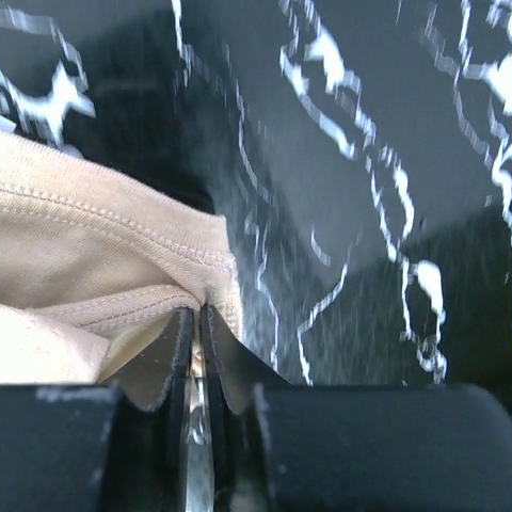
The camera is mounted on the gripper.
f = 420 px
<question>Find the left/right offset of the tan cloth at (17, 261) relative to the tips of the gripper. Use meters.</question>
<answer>0.057 to the left</answer>
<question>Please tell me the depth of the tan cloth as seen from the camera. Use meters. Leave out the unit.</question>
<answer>0.135</answer>
